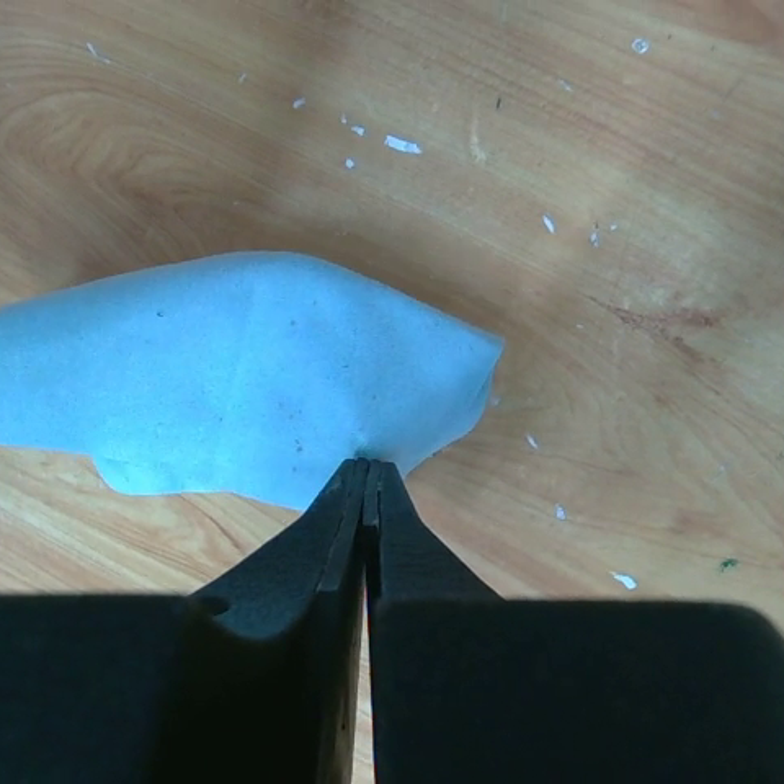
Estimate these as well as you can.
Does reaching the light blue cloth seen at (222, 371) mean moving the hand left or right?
Should be left.

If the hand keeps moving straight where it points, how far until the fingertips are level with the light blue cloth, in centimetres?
1.8 centimetres in the pointing direction.

